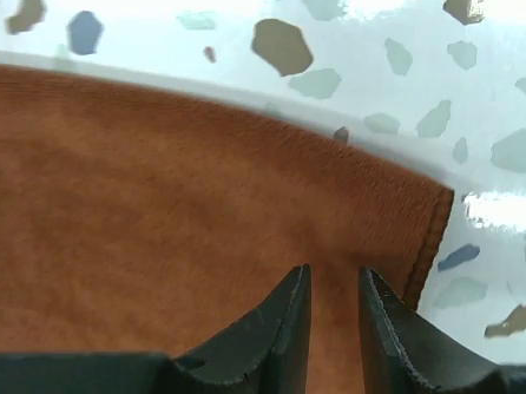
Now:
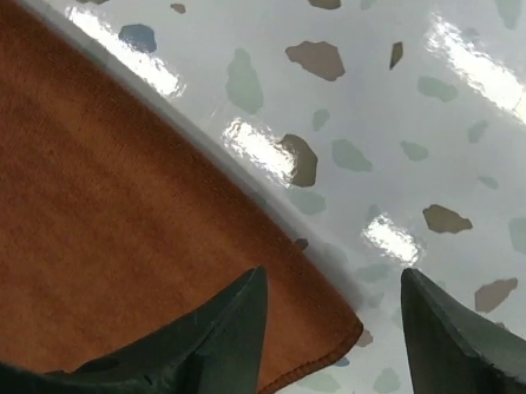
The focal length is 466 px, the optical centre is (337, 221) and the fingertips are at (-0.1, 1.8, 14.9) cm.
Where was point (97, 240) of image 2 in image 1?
[156, 249]
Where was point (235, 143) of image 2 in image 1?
[216, 69]
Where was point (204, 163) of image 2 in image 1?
[188, 100]
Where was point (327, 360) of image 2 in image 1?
[428, 249]
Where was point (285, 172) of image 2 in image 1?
[278, 66]
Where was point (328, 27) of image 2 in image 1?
out of view
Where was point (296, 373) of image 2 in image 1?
[410, 292]
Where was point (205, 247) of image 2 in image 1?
[246, 194]
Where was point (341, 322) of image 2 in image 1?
[420, 191]
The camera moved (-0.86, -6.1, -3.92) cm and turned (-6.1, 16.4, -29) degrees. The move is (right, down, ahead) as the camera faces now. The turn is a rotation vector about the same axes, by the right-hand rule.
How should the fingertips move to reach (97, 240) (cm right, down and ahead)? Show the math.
Same point in image 1: (156, 249)
Lens distortion: small
Corrected for the turn = (156, 249) rotated by (6.1, -16.4, 29) degrees = (6, 56)
Shift in y = 56 - 240 = -184 px
Pixels from centre = 56 - 221 = -165 px
Depth = (focal length × move down - pixels from centre × move ahead) / shift = (466 × (-6.1) - (-165) × (-3.92)) / (-184) = (-2842.6 - 646.8) / (-184) = -3489.4 / (-184) = 19.0 cm
Right of the camera = (x - centre x) × depth / focal length = (97 - 337) × 19.0 / 466 = -9.8 cm
Down from the camera = (y - centre y) × depth / focal length = (240 - 221) × 19.0 / 466 = 0.8 cm
From the fingertips = (right, down, depth) - fingertips = (-9.8, 0.8, 19.0) - (-0.1, 1.8, 14.9) = (-9.7, -1.0, 4.1) cm
Would the fingertips close on that exact spot? no
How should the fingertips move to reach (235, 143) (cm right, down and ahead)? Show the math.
Same point in image 1: (216, 69)
Lens distortion: small
Corrected for the turn = (216, 69) rotated by (6.1, -16.4, 29) degrees = (176, -87)
Shift in y = -87 - 143 = -230 px
Pixels from centre = -87 - 221 = -308 px
Depth = (focal length × move down - pixels from centre × move ahead) / shift = (466 × (-6.1) - (-308) × (-3.92)) / (-230) = (-2842.6 - 1207.36) / (-230) = -4049.96 / (-230) = 17.6 cm
Right of the camera = (x - centre x) × depth / focal length = (235 - 337) × 17.6 / 466 = -3.9 cm
Down from the camera = (y - centre y) × depth / focal length = (143 - 221) × 17.6 / 466 = -2.9 cm
From the fingertips = (right, down, depth) - fingertips = (-3.9, -2.9, 17.6) - (-0.1, 1.8, 14.9) = (-3.8, -4.7, 2.7) cm
Would the fingertips close on that exact spot? no
